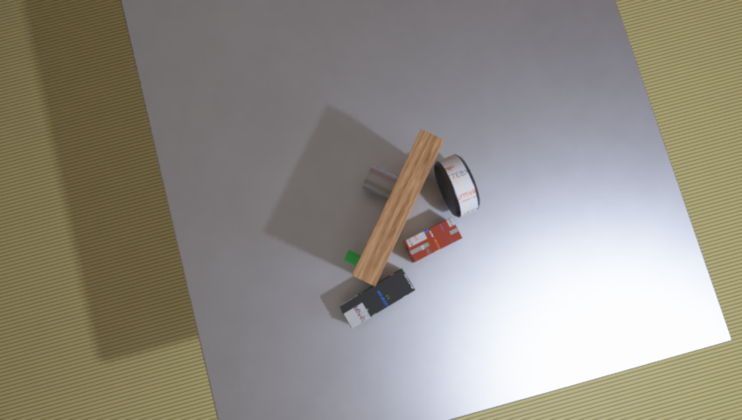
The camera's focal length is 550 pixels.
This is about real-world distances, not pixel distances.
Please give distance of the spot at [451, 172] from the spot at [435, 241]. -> Around 9.9 centimeters.
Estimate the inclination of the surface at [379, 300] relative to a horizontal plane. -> Around 0 deg.
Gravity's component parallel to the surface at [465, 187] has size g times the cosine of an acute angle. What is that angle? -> Around 75 deg.
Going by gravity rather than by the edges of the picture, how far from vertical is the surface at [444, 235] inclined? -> Around 90 deg.
